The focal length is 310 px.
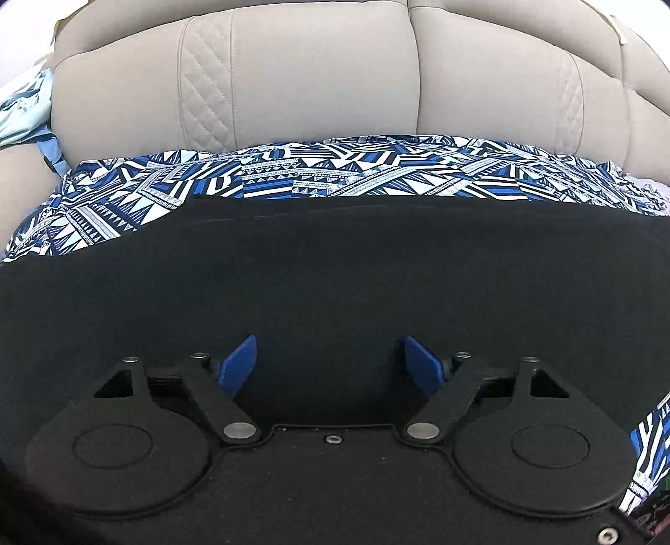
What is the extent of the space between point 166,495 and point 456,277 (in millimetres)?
184

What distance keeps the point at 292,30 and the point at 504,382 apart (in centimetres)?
48.5

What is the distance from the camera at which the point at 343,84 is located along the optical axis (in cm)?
40.6

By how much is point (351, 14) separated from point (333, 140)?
219 mm

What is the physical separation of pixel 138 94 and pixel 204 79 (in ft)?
0.378

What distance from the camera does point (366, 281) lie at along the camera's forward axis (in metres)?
0.182

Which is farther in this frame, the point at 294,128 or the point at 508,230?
the point at 294,128

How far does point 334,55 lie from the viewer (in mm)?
385

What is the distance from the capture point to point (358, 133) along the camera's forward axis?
0.452 metres

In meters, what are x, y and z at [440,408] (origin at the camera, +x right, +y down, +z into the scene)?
(0.026, 0.035, 0.069)

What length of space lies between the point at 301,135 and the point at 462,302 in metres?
0.364

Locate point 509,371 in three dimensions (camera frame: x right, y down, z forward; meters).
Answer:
(0.055, 0.033, 0.083)

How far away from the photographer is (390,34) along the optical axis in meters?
0.389

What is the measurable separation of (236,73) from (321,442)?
1.512ft

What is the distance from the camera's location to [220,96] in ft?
1.248

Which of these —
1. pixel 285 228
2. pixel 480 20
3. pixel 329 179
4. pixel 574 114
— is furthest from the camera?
pixel 574 114

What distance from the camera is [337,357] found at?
0.481 ft

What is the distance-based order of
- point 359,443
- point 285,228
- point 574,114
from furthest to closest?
point 574,114 → point 285,228 → point 359,443

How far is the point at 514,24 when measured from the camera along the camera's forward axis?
38.5cm

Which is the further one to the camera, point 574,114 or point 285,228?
point 574,114

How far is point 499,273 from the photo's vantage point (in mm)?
186

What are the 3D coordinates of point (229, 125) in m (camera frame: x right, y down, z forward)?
(-0.155, -0.204, 0.407)

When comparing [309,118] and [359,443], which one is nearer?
[359,443]
